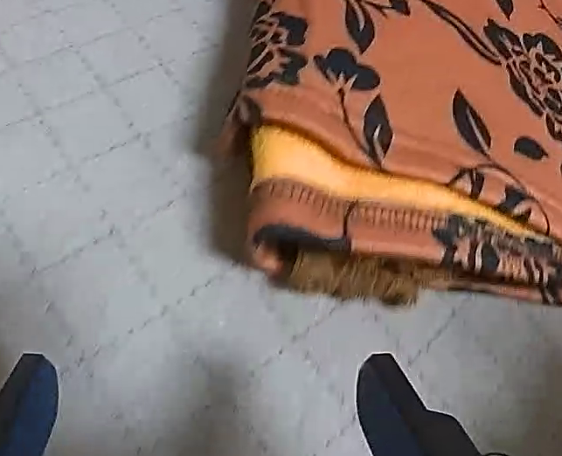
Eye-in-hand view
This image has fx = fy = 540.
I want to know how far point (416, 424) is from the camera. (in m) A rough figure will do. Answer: 0.09 m
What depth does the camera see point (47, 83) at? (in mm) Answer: 244 mm
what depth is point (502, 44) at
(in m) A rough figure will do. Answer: 0.25 m
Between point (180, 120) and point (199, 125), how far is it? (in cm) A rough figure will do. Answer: 1 cm
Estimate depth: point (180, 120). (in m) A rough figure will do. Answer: 0.25 m
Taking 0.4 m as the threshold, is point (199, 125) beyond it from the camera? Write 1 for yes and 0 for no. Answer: 0
